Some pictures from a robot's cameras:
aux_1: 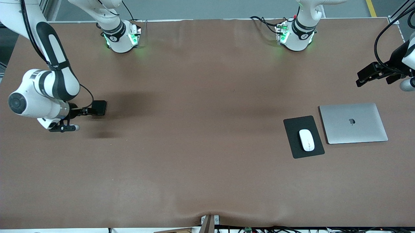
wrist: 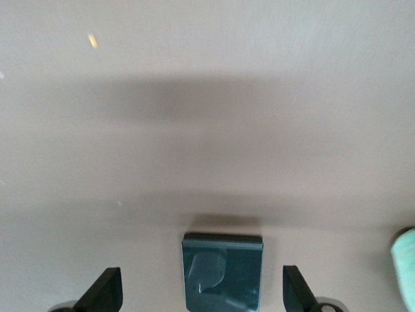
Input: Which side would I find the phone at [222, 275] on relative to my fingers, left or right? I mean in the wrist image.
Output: right
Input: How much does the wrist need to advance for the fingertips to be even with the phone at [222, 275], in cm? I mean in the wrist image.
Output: 7.7
